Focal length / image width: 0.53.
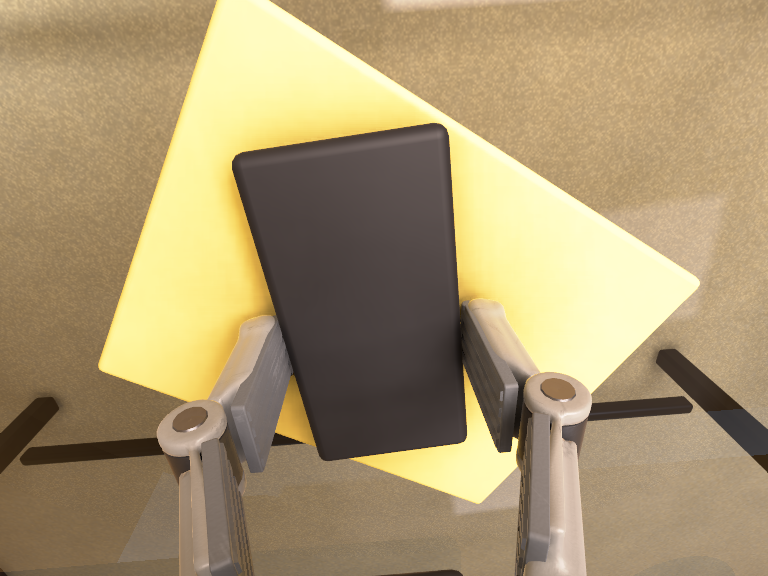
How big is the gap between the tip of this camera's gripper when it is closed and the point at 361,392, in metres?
0.019

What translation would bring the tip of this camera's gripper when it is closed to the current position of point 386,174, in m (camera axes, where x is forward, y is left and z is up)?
(-0.023, -0.004, 0.053)

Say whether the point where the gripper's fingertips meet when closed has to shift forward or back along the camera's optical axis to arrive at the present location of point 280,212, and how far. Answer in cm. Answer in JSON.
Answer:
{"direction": "back", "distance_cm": 2.0}

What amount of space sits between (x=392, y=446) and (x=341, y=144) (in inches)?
4.43

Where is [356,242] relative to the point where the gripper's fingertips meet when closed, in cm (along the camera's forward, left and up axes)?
(-1.5, 0.5, 3.6)

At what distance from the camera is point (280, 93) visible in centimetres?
11.3

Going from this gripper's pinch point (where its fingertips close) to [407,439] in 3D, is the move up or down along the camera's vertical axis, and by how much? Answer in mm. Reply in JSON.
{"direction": "down", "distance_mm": 36}

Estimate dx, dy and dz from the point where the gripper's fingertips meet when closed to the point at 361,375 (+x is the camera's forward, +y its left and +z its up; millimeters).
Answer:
(8, 5, -8)

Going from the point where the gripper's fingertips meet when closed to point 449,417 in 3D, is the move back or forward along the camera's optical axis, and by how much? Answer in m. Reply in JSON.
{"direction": "forward", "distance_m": 0.019}

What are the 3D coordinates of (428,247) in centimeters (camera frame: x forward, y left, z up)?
(12.2, -1.3, 1.2)

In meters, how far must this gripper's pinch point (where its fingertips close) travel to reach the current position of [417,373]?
0.018

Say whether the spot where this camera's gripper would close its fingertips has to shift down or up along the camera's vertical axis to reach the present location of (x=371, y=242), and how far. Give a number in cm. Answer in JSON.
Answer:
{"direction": "up", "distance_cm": 3.6}

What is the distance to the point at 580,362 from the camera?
0.161 meters

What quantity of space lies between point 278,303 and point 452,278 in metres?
0.055

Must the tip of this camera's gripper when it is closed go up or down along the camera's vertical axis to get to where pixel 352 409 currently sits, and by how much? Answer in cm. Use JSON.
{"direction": "down", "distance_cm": 2.2}

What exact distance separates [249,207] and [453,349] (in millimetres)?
79

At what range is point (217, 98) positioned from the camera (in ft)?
0.370

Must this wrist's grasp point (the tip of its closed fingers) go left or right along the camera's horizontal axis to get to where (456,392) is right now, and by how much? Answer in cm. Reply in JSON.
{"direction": "right", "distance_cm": 2.9}

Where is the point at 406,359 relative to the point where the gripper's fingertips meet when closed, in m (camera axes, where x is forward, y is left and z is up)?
(0.005, -0.011, -0.002)

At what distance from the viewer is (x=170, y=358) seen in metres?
0.152
